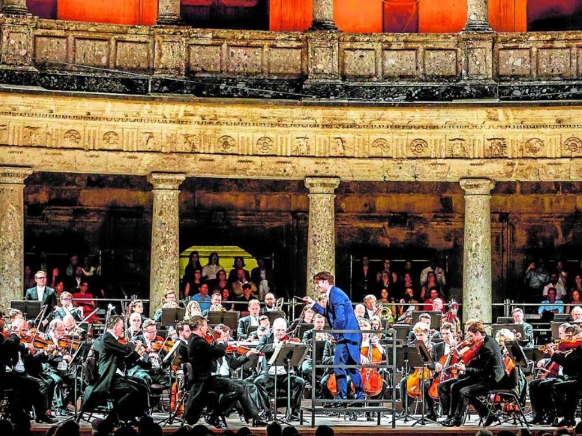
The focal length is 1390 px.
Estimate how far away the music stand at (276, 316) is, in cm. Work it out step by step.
Opposite edges: (267, 317), (285, 313)
True size ≈ 26.6 cm
Size in the image = √((285 − 267)² + (317 − 313)²) = 18 px
Depth = focal length × true size / size in the image = 1390 × 26.6 / 18 = 2054.1 cm
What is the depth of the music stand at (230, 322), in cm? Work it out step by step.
Opposite edges: (233, 311), (233, 333)
True size ≈ 33.2 cm
Size in the image = 333 − 311 = 22 px
Depth = focal length × true size / size in the image = 1390 × 33.2 / 22 = 2097.6 cm
